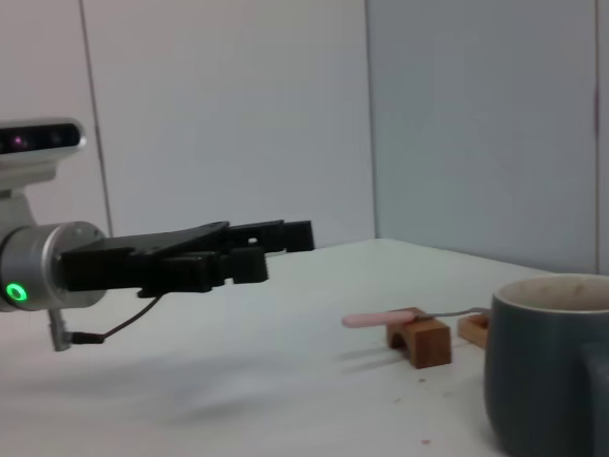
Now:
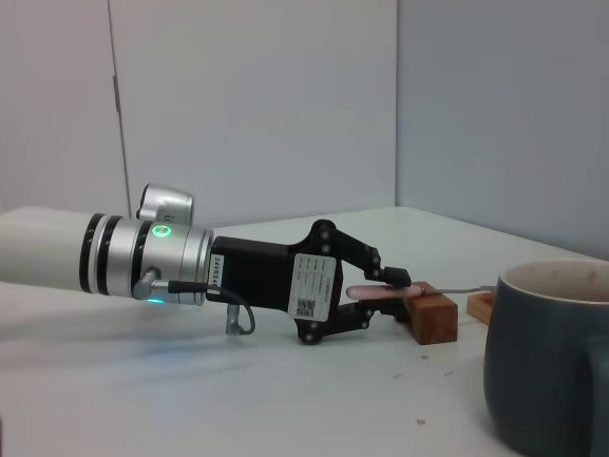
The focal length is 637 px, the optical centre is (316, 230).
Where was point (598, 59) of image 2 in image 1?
[562, 88]
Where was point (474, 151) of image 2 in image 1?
[449, 181]
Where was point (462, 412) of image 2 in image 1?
[465, 429]
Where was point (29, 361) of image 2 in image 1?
[28, 409]
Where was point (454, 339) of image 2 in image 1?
[449, 361]
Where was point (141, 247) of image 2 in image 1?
moved
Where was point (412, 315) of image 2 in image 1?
[407, 340]
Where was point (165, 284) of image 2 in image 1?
moved
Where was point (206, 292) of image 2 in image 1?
moved
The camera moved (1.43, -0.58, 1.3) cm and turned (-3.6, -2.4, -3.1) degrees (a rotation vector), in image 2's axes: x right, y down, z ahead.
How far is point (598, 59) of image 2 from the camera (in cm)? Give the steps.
Match in image 1: (562, 88)
Lens distortion: small
With the camera's turn undone = (562, 88) rotated by (3.6, 2.4, 3.1) degrees = (606, 57)
Parallax in x = 606 − 598 = 8 px, too small to triangulate
Estimated depth ≈ 66.3 cm
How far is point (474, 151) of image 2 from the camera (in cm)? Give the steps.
Match in image 1: (449, 181)
Lens distortion: small
With the camera's turn undone = (449, 181) rotated by (3.6, 2.4, 3.1) degrees = (482, 148)
Parallax in x = 482 − 474 = 8 px, too small to triangulate
Estimated depth ≈ 84.2 cm
